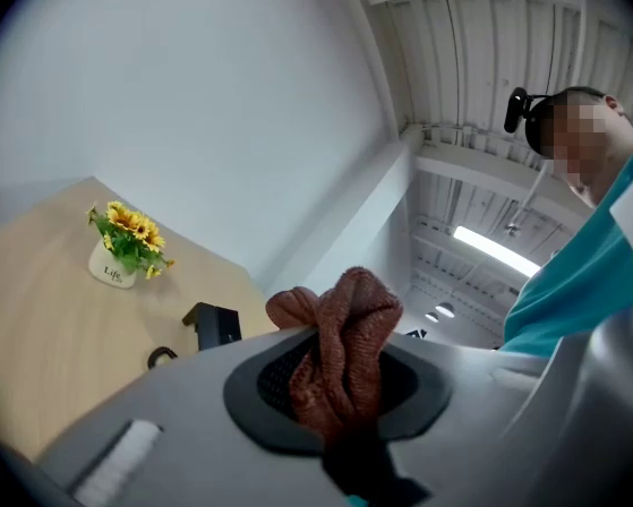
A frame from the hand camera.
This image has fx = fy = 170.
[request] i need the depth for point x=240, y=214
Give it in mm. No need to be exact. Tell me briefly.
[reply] 938 millimeters, roughly.
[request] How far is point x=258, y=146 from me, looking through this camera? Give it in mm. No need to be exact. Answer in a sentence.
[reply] Its depth is about 811 millimeters.
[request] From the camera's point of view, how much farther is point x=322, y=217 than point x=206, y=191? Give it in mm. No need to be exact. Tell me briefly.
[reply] Approximately 607 millimeters.
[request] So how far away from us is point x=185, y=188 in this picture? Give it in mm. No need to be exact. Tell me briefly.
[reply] 684 millimeters from the camera.
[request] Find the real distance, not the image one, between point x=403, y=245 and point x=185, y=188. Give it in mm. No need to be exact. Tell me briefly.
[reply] Best guess: 3234 millimeters.
